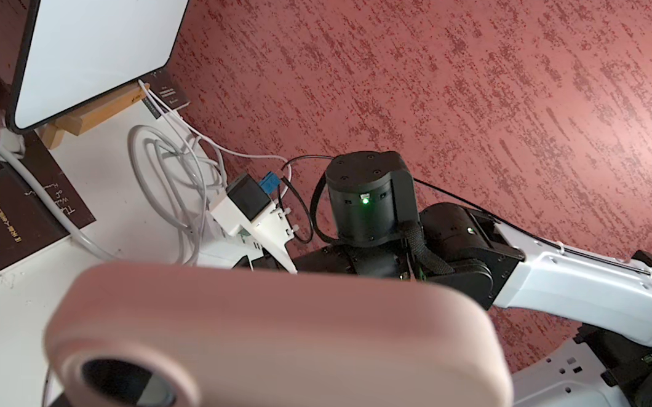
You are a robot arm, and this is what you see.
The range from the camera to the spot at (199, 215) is 23.9 inches.
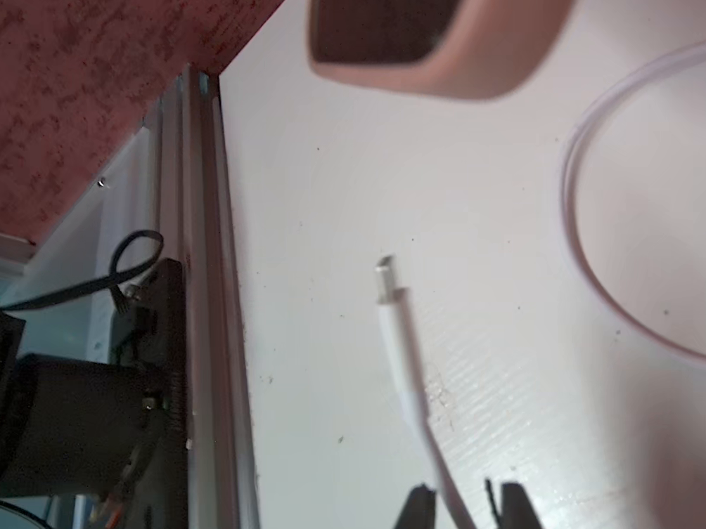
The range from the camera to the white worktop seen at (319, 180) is 10.7 inches.
